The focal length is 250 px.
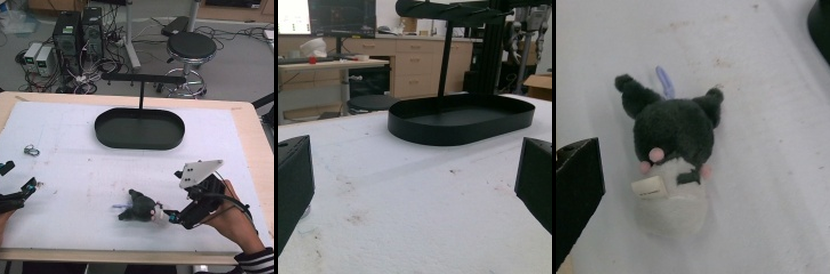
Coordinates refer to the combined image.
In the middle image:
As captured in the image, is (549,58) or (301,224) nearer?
(301,224)

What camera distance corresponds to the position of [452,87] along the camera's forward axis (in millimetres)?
3489

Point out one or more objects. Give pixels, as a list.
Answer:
- black oval tray [461, 120]

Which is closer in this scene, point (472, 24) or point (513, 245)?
point (513, 245)

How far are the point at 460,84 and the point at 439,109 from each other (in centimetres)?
320.0

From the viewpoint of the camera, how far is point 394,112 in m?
0.427

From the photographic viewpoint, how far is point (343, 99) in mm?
1996

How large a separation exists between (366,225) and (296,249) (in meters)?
0.052

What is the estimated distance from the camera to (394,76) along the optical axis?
2917mm

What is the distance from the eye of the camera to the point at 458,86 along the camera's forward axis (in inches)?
140.41

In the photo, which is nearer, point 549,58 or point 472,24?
point 472,24

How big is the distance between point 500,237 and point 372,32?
1.974 meters

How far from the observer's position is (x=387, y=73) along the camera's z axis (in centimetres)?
287.8

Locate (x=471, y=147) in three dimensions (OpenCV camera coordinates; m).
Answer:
(0.076, 0.015, 0.349)

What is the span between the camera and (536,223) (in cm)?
20.9

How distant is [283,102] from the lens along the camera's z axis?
5.390 feet

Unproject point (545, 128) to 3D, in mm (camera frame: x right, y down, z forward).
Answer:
(226, -15, 456)

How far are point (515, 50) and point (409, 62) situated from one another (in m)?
1.398
